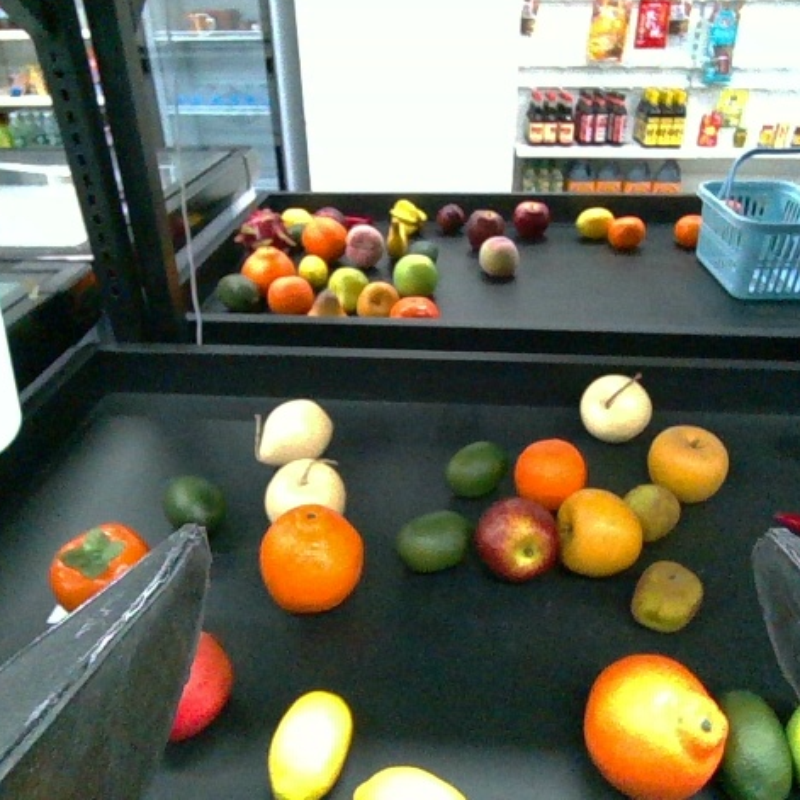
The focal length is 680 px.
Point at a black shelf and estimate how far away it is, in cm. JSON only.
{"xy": [440, 656], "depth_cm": 61.0}
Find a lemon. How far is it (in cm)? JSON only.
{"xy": [309, 746], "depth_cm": 49.1}
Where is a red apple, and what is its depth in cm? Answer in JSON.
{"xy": [517, 539], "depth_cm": 66.6}
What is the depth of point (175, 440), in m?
0.905
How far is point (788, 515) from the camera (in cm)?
75.5
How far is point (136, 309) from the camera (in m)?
0.991
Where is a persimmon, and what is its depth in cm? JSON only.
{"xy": [97, 563], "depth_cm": 61.0}
